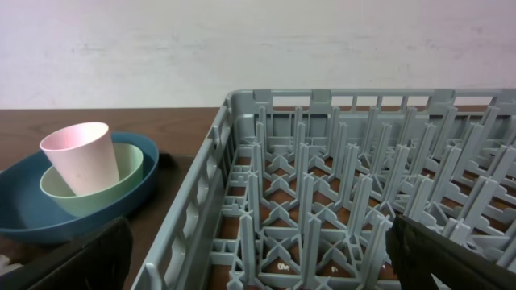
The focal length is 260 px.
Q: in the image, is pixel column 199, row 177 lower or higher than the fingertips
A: Pixel column 199, row 177 is higher in the image.
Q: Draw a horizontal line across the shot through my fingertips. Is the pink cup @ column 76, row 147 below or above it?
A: In the shot, the pink cup @ column 76, row 147 is above the fingertips.
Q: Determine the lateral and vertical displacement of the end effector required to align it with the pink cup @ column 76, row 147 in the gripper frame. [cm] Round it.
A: Go 20 cm to the left and 5 cm down.
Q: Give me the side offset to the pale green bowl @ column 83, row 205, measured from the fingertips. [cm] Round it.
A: Around 19 cm to the left.
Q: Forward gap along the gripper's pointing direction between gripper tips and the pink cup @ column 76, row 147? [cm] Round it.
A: Roughly 19 cm.
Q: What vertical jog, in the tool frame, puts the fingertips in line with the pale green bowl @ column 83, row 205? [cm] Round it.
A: It's 11 cm down in the gripper's frame.
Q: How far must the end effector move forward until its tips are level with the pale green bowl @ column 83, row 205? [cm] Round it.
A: 16 cm or so.
